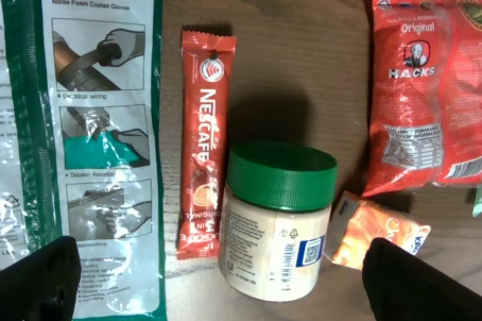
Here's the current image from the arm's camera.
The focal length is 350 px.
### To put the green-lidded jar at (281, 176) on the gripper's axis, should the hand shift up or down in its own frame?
down

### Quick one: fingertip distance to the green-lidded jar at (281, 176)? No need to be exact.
95 millimetres

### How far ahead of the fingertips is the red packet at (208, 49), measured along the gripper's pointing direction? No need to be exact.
141 millimetres

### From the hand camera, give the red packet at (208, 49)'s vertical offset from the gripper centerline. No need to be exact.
26 millimetres up

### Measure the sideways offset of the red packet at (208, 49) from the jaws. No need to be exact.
6 millimetres left

